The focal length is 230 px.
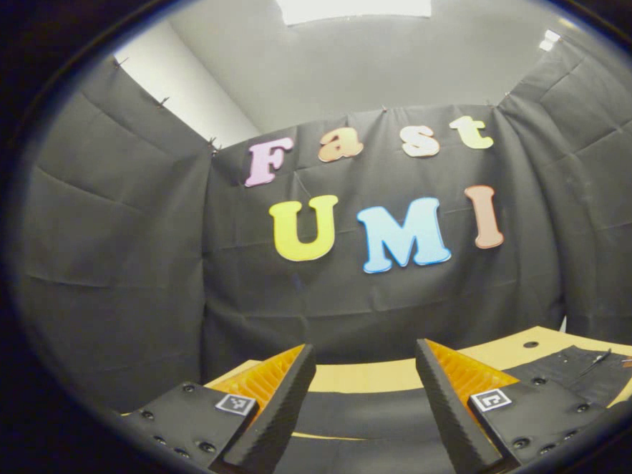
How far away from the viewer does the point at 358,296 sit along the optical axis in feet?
3.412

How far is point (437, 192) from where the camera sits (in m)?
0.999

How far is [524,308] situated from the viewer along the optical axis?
0.717 m

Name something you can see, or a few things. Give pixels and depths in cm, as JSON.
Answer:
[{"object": "pale wooden table", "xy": [363, 374], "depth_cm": 67.7}]

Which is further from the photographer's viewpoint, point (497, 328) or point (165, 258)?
point (165, 258)

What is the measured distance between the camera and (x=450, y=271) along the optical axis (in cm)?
90.7

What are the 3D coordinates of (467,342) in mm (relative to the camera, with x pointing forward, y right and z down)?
(809, 695, 586)

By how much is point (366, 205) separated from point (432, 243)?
0.393 meters

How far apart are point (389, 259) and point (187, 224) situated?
1.374 meters

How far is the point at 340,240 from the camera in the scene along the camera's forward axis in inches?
44.61

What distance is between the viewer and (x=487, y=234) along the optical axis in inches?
34.30

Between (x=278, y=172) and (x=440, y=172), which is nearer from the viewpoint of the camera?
(x=440, y=172)

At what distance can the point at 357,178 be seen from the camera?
1.177 m

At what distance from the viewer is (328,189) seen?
1227 millimetres

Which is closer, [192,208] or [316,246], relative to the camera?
[316,246]

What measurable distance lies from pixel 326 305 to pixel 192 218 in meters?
1.190

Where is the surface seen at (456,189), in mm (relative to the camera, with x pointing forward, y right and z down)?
(965, 690, -278)

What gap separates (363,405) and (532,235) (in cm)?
107.5
